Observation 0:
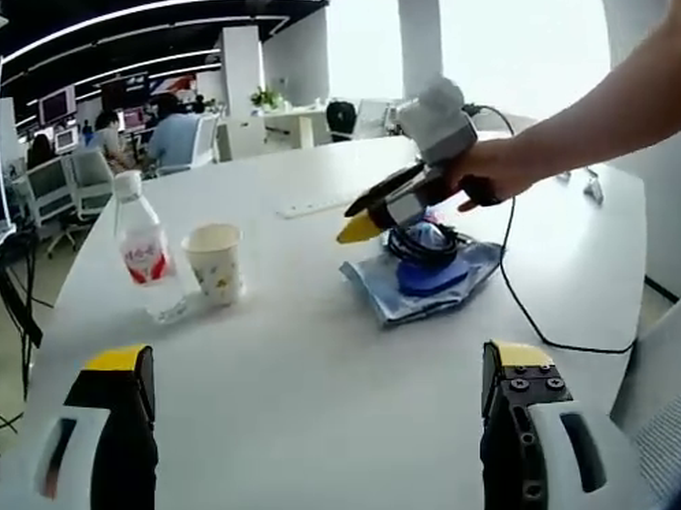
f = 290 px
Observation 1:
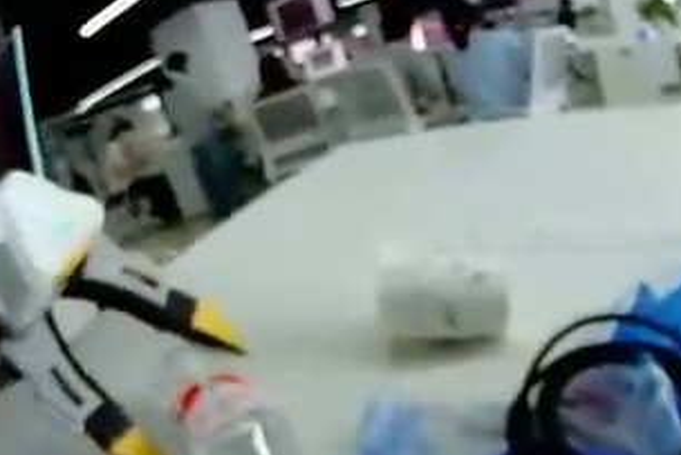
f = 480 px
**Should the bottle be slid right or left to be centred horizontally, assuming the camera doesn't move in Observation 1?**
right

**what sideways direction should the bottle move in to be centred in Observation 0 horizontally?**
right

